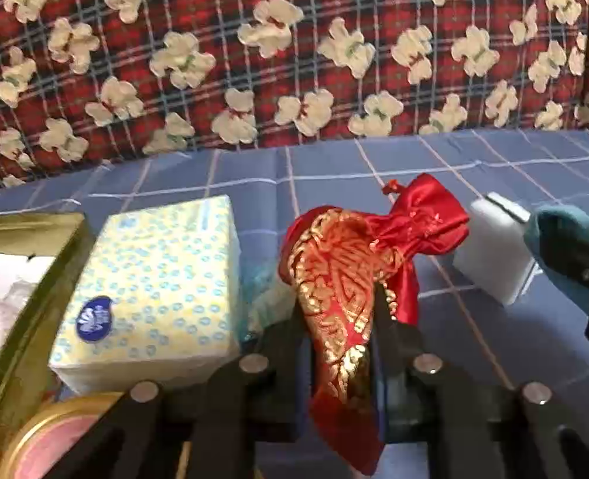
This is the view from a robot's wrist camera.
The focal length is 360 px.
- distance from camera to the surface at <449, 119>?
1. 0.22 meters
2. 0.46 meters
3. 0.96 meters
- 2
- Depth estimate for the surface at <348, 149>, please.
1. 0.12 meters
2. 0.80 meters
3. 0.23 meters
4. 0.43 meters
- 4
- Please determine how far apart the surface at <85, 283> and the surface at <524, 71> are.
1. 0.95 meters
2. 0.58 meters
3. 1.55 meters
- 2
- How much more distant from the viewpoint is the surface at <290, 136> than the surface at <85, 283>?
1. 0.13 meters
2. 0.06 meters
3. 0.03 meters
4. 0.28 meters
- 4
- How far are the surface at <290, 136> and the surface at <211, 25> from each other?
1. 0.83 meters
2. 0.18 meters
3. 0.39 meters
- 2
